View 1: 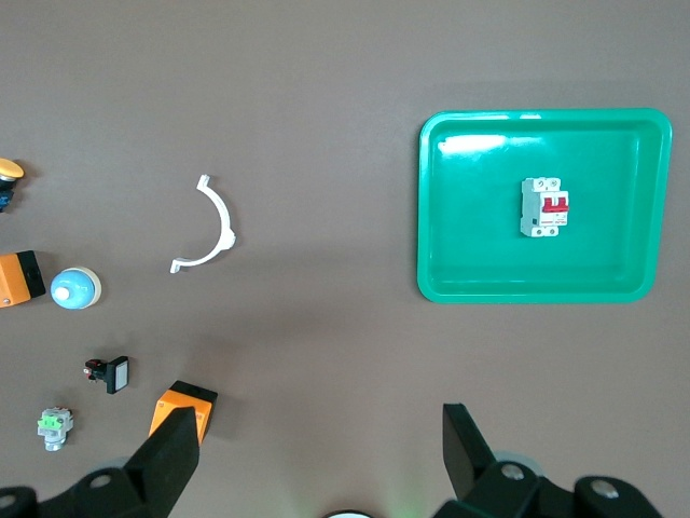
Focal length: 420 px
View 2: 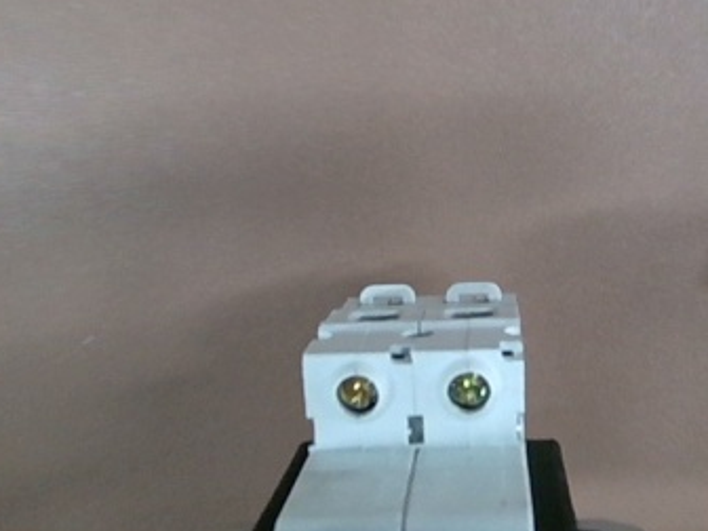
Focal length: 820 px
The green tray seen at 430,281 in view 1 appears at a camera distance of 597 mm.
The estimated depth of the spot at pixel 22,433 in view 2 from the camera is 260 mm.
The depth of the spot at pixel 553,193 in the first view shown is 530 mm.
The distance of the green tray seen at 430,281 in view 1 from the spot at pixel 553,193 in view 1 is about 196 mm.
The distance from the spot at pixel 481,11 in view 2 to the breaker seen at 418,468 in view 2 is 127 mm.
